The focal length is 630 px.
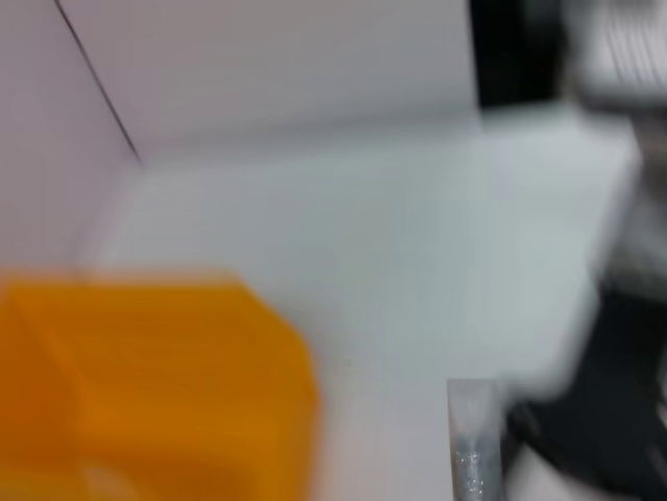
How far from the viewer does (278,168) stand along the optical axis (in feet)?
1.959

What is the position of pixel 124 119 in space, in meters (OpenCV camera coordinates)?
(-0.235, -0.155, 0.744)

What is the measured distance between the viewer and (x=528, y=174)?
1.720ft

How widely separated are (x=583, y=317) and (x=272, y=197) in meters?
0.279

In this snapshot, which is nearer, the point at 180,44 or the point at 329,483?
the point at 329,483

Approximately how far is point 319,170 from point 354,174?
0.115 ft

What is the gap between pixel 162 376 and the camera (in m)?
0.461

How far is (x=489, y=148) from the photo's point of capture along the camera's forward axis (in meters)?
0.554

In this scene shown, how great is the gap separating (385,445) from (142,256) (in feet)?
0.922

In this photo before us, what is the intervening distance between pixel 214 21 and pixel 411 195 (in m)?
0.285

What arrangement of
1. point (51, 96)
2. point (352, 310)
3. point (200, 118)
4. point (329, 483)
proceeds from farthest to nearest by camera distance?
1. point (200, 118)
2. point (51, 96)
3. point (352, 310)
4. point (329, 483)

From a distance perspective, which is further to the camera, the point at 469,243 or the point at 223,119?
the point at 223,119

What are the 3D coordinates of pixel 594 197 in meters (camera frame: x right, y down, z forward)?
(0.207, -0.043, 0.494)

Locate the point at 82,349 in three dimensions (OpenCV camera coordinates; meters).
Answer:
(-0.177, 0.070, 0.466)

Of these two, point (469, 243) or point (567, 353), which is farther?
point (469, 243)

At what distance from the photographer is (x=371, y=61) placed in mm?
658

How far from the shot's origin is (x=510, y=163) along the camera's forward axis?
537 mm

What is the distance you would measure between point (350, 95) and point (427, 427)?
40.1 centimetres

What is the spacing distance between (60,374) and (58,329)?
0.036 meters

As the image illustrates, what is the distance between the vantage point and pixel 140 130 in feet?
2.391

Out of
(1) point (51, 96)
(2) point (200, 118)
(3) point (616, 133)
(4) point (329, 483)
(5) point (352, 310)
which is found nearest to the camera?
(4) point (329, 483)

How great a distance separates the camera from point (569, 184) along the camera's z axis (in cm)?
50.8

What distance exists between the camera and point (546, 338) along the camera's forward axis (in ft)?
1.396
